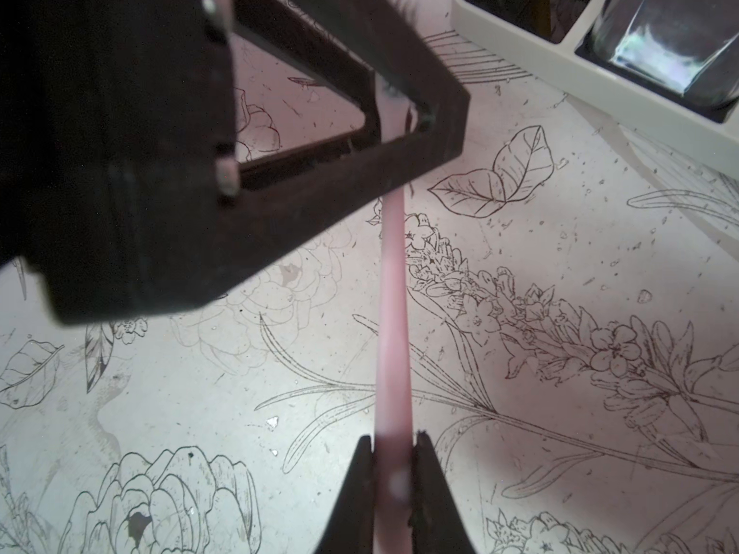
Looking through the camera, pixel (687,185) is about 14.2 centimeters away.
Relative to the camera, pixel (122,343) sits at a depth of 21.3 centimeters.
The camera is separated from pixel (254,311) by 19.2 centimeters.
Measured from the camera, pixel (533,126) is 16.6 centimeters away.
